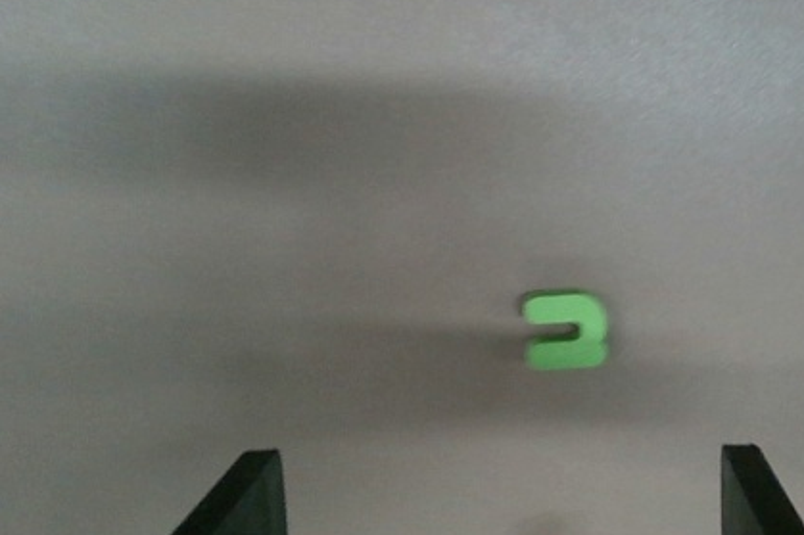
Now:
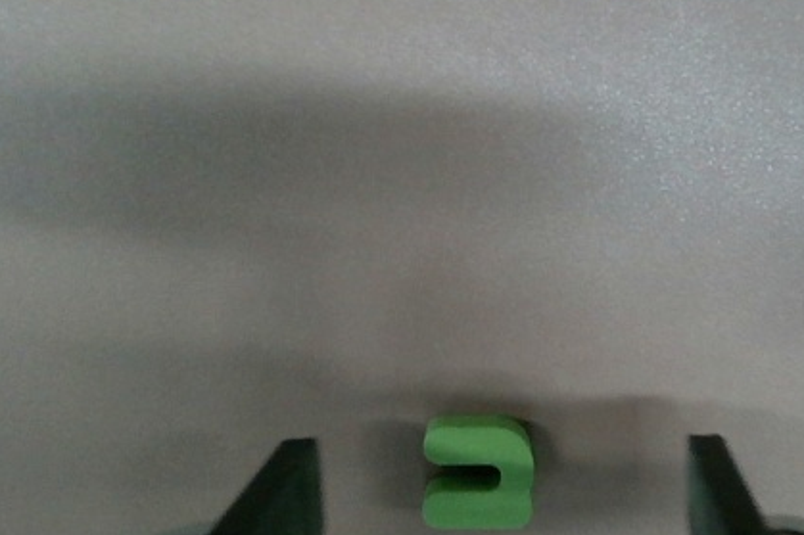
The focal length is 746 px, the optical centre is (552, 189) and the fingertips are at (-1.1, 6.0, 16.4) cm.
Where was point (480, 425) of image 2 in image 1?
[561, 296]
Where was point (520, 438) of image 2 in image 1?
[594, 303]
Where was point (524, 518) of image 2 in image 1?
[601, 357]
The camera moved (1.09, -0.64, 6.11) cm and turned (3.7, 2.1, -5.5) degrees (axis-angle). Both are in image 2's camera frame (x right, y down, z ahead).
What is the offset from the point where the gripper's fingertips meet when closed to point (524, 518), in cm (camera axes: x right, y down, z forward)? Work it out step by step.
In image 1: (601, 357)
Lens distortion: small
Corrected for the turn = (601, 357) rotated by (-3.7, -2.1, 5.5) degrees = (555, 411)
Disparity in y = 411 − 518 = -107 px
Pixels from centre = 411 − 189 = 222 px
Depth = (focal length × move down − pixels from centre × move ahead) / disparity = (746 × (-0.64) − 222 × 6.11) / (-107) = (-477.44 − 1356.42) / (-107) = -1833.86 / (-107) = 17.1 cm
Right of the camera = (x − centre x) × depth / focal length = (524 − 552) × 17.1 / 746 = -0.6 cm
Down from the camera = (y − centre y) × depth / focal length = (518 − 189) × 17.1 / 746 = 7.5 cm
From the fingertips = (right, down, depth) − fingertips = (-0.6, 7.5, 17.1) − (-1.1, 6.0, 16.4) = (0.5, 1.5, 0.7) cm
Is that point where the fingertips would close? maybe
